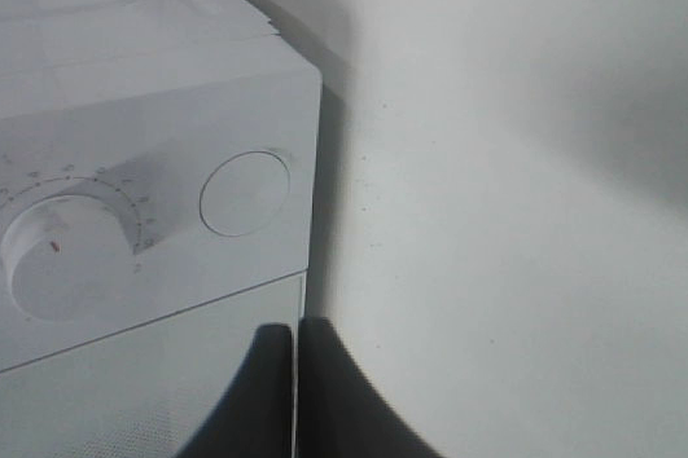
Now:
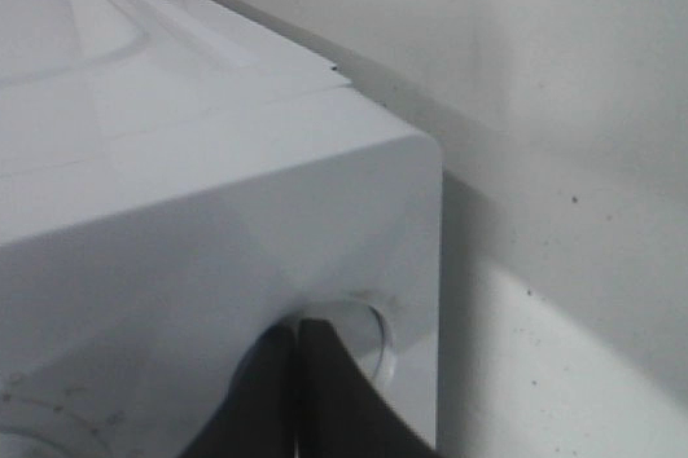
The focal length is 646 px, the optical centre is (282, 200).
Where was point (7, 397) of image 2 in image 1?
[95, 180]
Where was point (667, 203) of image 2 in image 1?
[417, 109]
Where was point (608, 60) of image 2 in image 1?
[400, 37]
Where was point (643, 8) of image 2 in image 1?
[413, 15]
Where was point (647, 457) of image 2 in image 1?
[405, 236]
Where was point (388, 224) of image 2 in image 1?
[290, 112]
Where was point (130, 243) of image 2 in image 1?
[161, 108]
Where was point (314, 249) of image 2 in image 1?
[251, 122]
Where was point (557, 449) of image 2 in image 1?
[371, 243]
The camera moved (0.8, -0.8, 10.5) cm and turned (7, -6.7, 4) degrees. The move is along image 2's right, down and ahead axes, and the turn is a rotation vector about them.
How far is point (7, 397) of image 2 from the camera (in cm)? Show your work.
Match in image 1: (95, 180)
Lens distortion: small
Corrected for the turn = (95, 180) rotated by (-7, 6.7, -4) degrees = (176, 269)
Shift in x = 176 - 7 = 169 px
Pixels from centre = 176 - 282 = -106 px
Depth = (focal length * move right - pixels from centre * move ahead) / shift = (646 * 0.8 - (-106) * 10.5) / 169 = (516.8 - (-1113)) / 169 = 1629.8 / 169 = 9.6 cm
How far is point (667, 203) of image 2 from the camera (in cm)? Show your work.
Match in image 1: (417, 109)
Lens distortion: small
Corrected for the turn = (417, 109) rotated by (-7, 6.7, -4) degrees = (492, 175)
Shift in x = 492 - 667 = -175 px
Pixels from centre = 492 - 282 = 210 px
Depth = (focal length * move right - pixels from centre * move ahead) / shift = (646 * 0.8 - 210 * 10.5) / (-175) = (516.8 - 2205) / (-175) = -1688.2 / (-175) = 9.6 cm
